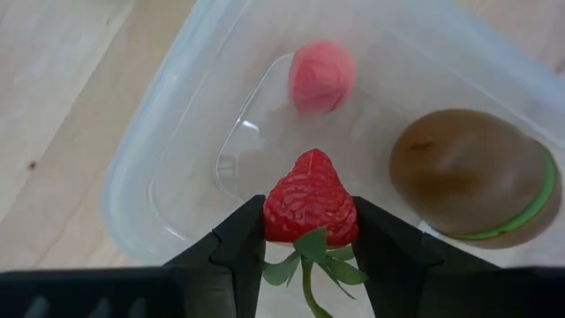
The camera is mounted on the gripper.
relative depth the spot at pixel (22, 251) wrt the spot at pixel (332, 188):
5.5 cm
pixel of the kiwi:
(463, 172)
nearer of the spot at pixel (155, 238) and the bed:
not in view
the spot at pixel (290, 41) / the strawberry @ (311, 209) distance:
8.9 cm
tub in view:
1
